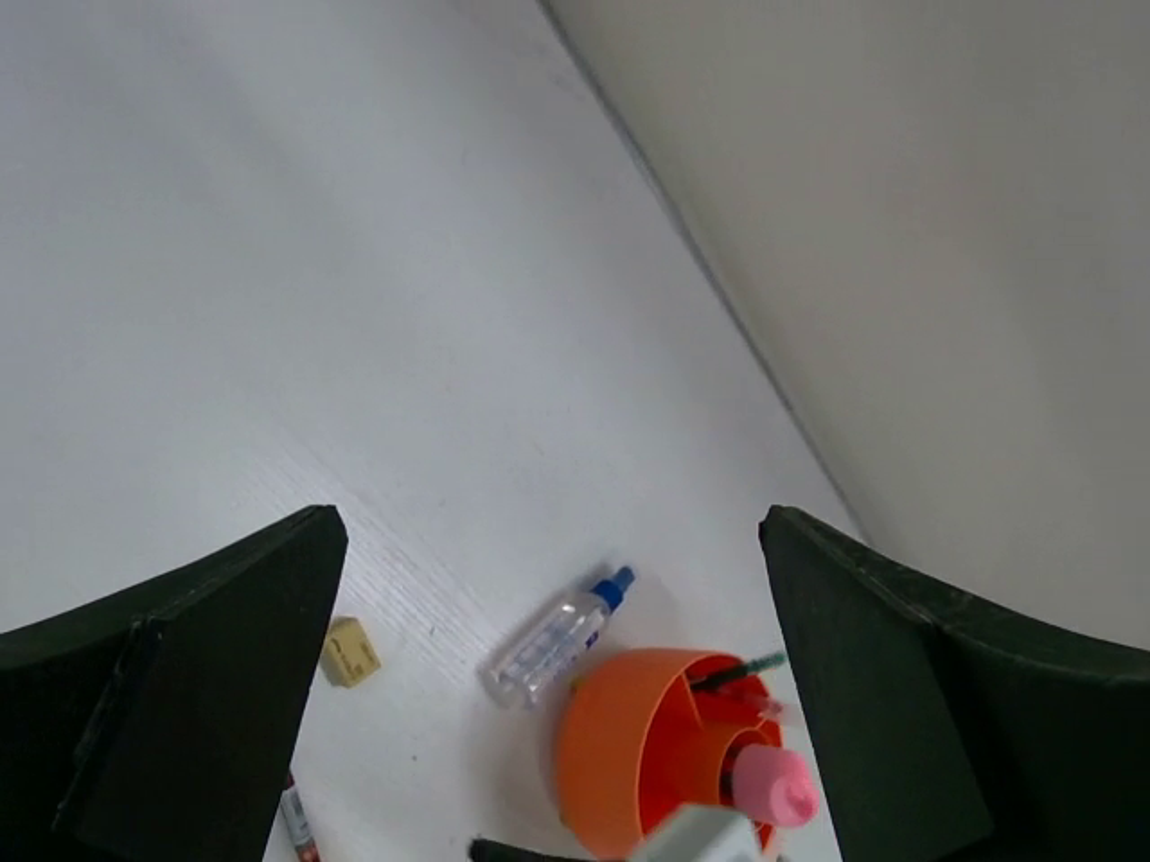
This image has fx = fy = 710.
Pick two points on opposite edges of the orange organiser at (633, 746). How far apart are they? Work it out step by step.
True size ~ 12.9 cm
Opposite edges: (559, 792), (724, 696)
Size in the image = sqrt((724 - 559)**2 + (792 - 696)**2) = 191 px
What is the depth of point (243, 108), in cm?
39.8
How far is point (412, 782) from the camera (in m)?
0.408
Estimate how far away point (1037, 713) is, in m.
0.061
